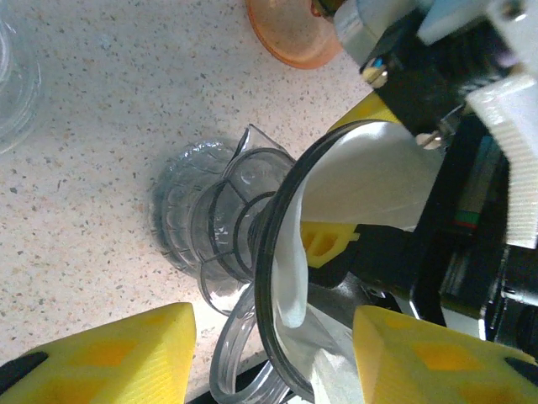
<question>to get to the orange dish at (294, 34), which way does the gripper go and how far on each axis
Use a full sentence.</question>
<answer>The TCP reaches the orange dish at (294, 34) after a tool-frame translation of 18 millimeters to the right, 73 millimeters up and 277 millimeters forward.</answer>
